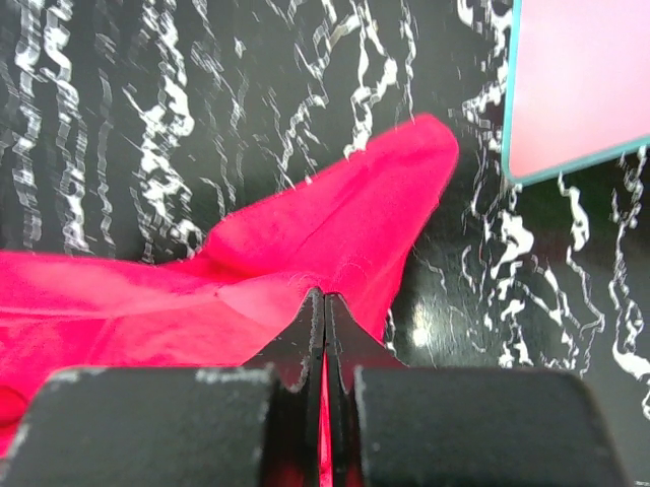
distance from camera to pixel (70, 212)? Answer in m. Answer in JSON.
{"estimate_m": 0.43}
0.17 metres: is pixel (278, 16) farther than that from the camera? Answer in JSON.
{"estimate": true}
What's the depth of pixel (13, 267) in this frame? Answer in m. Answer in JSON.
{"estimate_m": 0.37}
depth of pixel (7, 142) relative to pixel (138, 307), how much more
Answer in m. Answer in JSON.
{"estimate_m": 0.11}
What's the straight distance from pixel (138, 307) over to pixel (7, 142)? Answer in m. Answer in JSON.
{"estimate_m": 0.29}
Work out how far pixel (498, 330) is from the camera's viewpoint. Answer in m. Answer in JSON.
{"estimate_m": 0.35}
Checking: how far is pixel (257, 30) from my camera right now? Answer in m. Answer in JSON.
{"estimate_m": 0.41}
